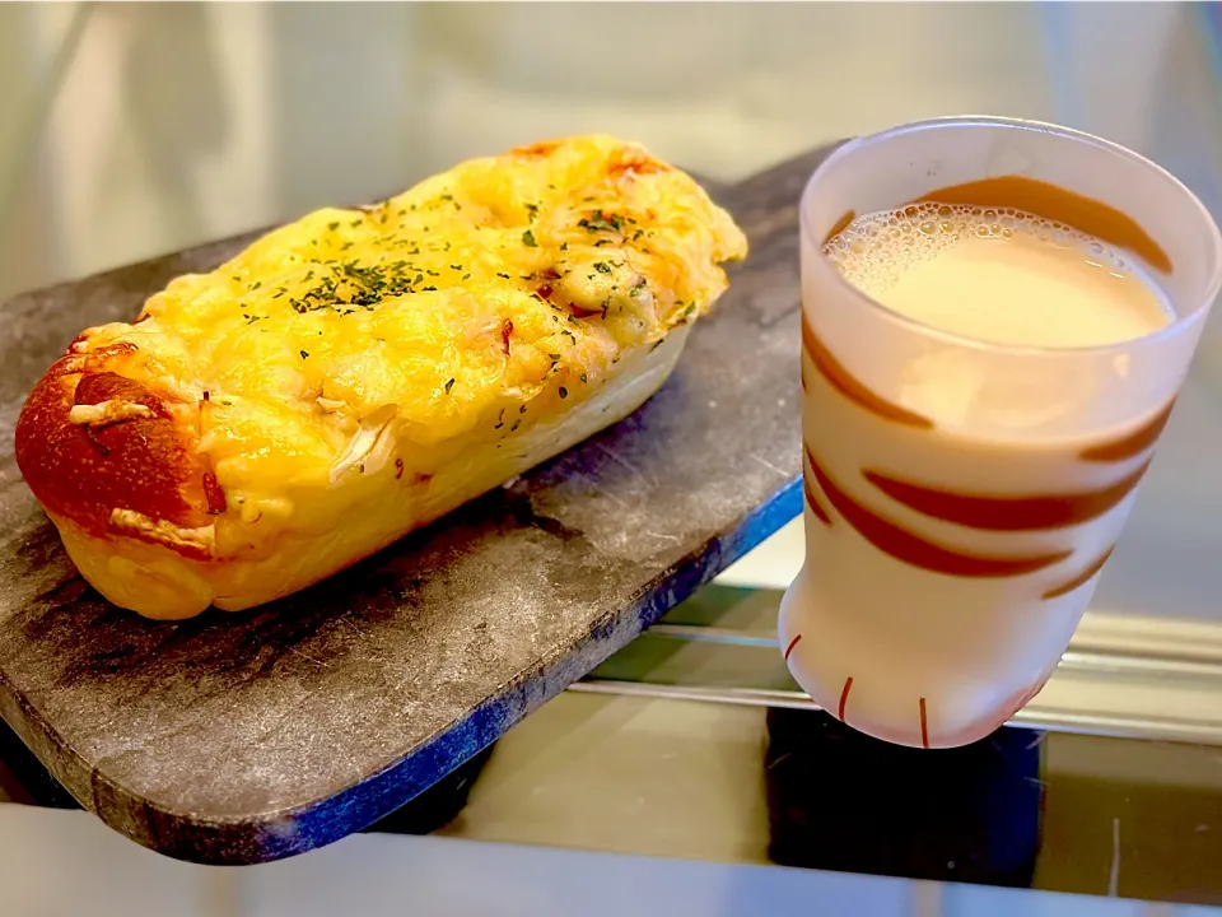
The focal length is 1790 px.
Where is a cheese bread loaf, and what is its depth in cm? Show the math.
Position in the image: (368, 371)
Edge pixels: (52, 518), (724, 213)
Size in the image = sqrt((724 - 52)^2 + (518 - 213)^2) = 738 px
True size ≈ 14.5 cm
Distance = focal length * true size / size in the image = 1790 * 14.5 / 738 = 35.2 cm
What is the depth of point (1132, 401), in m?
0.279
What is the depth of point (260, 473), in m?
0.328
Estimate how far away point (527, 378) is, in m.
0.352
